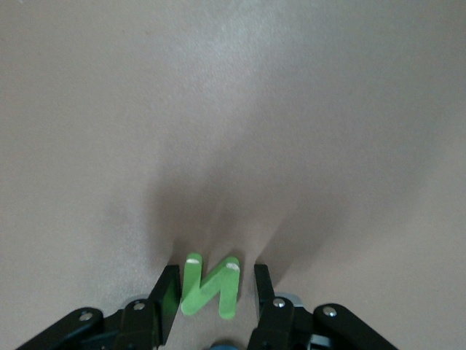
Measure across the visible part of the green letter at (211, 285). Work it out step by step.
True size ≈ 3.0 cm
Endpoints: (183, 283), (238, 288)
Size in the image = √((238 − 183)² + (288 − 283)²) = 55 px
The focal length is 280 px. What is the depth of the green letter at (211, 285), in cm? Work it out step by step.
Depth = focal length × true size ÷ size in the image = 280 × 3.0 ÷ 55 = 15.3 cm
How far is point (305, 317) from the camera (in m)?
0.112
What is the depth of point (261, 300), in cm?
12.2
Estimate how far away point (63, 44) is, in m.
0.142
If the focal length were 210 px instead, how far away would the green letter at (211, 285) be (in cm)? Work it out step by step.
Depth = focal length × true size ÷ size in the image = 210 × 3.0 ÷ 55 = 11.5 cm
